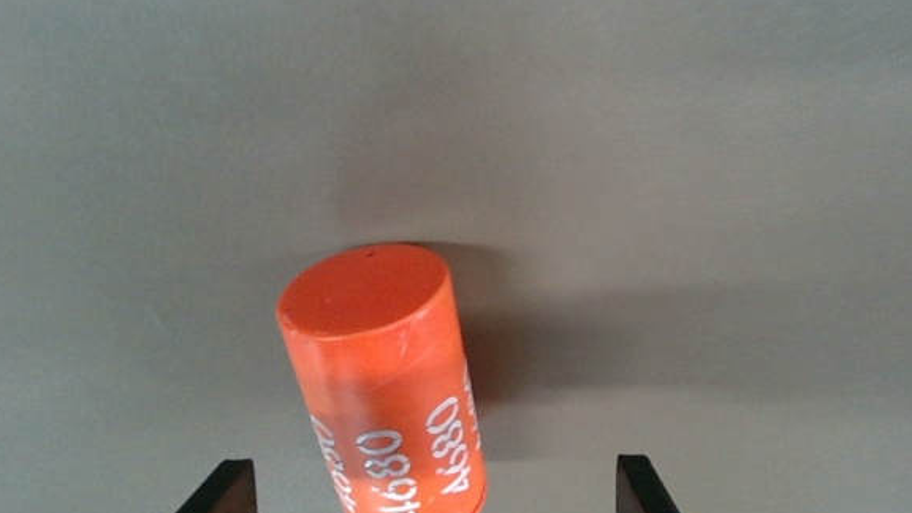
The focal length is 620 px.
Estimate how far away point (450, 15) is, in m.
0.14
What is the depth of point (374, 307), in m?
0.15
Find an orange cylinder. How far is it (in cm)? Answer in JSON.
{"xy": [369, 326], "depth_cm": 14.6}
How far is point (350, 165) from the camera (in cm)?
16.6
